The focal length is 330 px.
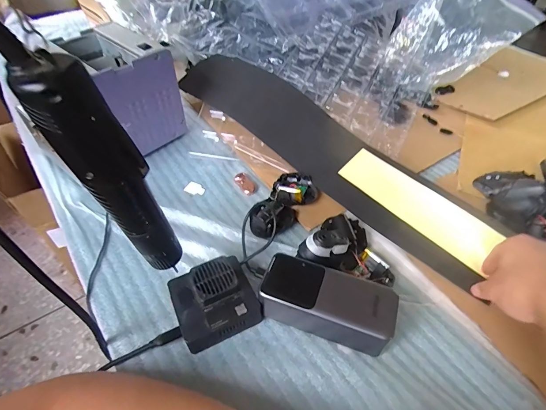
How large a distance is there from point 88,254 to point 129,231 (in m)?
0.179

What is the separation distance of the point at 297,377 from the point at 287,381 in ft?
0.033

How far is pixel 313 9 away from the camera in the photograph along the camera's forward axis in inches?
26.25

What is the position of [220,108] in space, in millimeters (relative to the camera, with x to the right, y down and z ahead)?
(-87, -159, 555)

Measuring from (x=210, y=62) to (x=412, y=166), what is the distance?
421mm

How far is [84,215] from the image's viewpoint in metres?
0.455

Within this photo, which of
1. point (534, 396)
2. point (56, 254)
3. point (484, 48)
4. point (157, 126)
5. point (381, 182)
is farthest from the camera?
point (56, 254)

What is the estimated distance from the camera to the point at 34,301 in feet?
4.167

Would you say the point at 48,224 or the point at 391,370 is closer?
the point at 391,370

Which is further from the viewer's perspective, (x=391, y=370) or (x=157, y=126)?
(x=157, y=126)

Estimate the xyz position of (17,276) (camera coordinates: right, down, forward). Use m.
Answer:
(-0.994, 0.278, 1.324)

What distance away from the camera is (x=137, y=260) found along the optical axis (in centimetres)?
40.3

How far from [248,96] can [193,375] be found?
0.415m

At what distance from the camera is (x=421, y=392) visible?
0.989 feet

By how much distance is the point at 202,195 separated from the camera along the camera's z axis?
47.9 centimetres

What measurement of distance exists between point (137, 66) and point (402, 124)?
0.410 m

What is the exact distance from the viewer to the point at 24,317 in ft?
4.092

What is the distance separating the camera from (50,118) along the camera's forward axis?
176 millimetres

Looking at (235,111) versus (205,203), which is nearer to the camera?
(205,203)

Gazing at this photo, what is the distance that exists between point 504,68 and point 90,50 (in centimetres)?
85.6

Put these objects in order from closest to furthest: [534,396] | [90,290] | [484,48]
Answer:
1. [534,396]
2. [90,290]
3. [484,48]

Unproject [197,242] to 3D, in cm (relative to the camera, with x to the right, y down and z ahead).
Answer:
(-9.3, 4.6, 41.3)

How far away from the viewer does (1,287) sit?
4.261 ft
